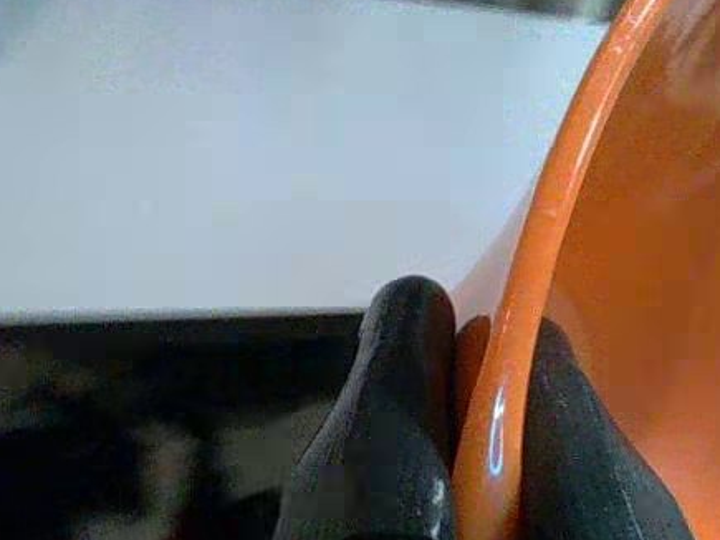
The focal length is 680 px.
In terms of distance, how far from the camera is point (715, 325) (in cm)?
17.8

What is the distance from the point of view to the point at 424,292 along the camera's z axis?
0.293 ft

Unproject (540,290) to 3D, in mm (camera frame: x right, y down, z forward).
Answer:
(18, 2, 67)

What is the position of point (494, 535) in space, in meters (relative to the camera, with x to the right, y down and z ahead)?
(0.012, 0.024, 0.060)

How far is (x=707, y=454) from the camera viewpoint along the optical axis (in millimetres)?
180

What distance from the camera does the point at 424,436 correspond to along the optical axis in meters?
0.062

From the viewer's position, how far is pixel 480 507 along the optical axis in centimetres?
6.0

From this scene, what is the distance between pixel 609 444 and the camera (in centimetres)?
6.1

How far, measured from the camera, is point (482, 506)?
0.197 feet

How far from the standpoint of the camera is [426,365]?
0.235ft

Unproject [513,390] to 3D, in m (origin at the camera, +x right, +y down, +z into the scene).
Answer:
(0.015, 0.012, 0.064)

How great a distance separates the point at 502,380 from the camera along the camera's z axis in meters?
0.064
